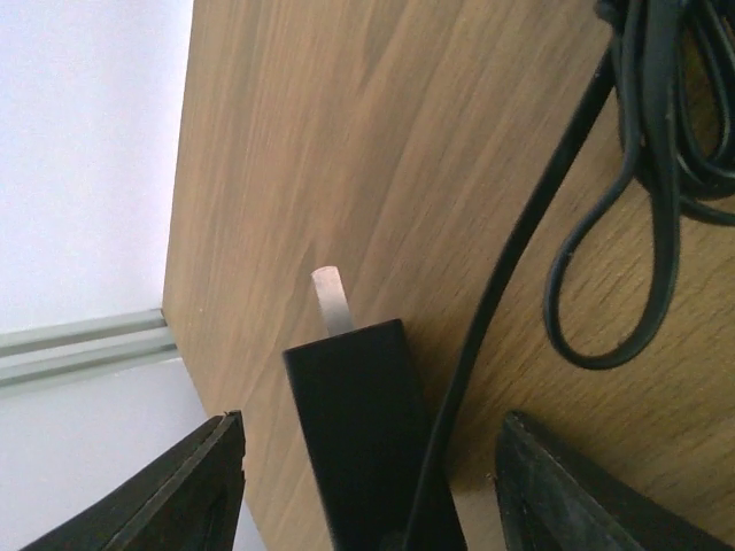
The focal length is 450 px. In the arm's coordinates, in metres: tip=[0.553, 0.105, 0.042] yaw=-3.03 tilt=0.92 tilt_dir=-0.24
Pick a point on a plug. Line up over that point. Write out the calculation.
Plug: at (363, 418)
Going straight down, the gripper lands at: (369, 441)
Error right in the image: about 0.002 m
Error up in the image: about 0.007 m
Image right, in the arm's axes = (cos(yaw), sin(yaw)) = (cos(-3.03), sin(-3.03)) = (-0.994, -0.111)
Image up, in the arm's axes = (-sin(yaw), cos(yaw)) = (0.111, -0.994)
Move = error right * image right + error up * image up = 0.002 * (-0.994, -0.111) + 0.007 * (0.111, -0.994) = (-0.001, -0.007) m
Goal = tip + move = (0.553, 0.105) + (-0.001, -0.007) = (0.552, 0.098) m
Distance to move = sqrt((-0.001)^2 + (-0.007)^2) = 0.007 m
Already lined up (within 0.02 m)? 0.007 < 0.02, so yes
